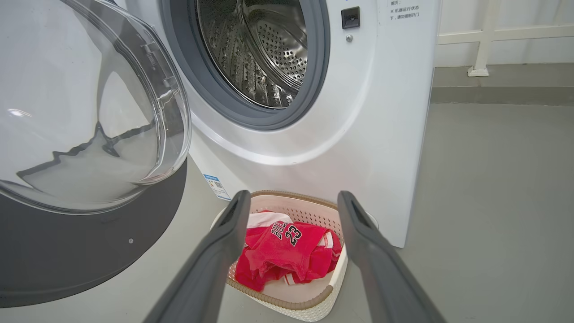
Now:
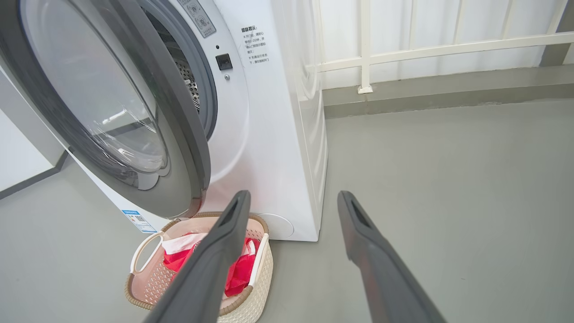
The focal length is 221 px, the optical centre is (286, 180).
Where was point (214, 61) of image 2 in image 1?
[337, 17]
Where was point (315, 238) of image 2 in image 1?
[402, 244]
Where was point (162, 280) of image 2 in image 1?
hidden
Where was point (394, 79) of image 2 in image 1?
[518, 62]
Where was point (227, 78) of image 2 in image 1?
[348, 39]
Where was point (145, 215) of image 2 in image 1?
[224, 181]
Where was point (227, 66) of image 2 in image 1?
[353, 23]
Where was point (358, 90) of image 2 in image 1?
[469, 72]
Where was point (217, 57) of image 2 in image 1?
[343, 11]
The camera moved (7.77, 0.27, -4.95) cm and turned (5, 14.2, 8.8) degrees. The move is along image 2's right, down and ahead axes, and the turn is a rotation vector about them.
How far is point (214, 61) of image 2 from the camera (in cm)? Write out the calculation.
In image 1: (337, 17)
Lens distortion: small
With the camera's turn undone = (337, 17) rotated by (-5, -14.2, -8.8) degrees = (258, 45)
Disparity in x = 258 − 214 = 44 px
Pixels from centre = 258 − 286 = -28 px
Depth = (focal length × move right − pixels from centre × move ahead) ÷ disparity = (221 × 7.77 − (-28) × (-4.95)) ÷ 44 = (1717.17 − 138.6) ÷ 44 = 1578.57 ÷ 44 = 35.9 cm
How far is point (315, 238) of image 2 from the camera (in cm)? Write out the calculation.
In image 1: (402, 244)
Lens distortion: small
With the camera's turn undone = (402, 244) rotated by (-5, -14.2, -8.8) degrees = (350, 245)
Disparity in x = 350 − 315 = 35 px
Pixels from centre = 350 − 286 = 64 px
Depth = (focal length × move right − pixels from centre × move ahead) ÷ disparity = (221 × 7.77 − 64 × (-4.95)) ÷ 35 = (1717.17 − (-316.8)) ÷ 35 = 2033.97 ÷ 35 = 58.1 cm
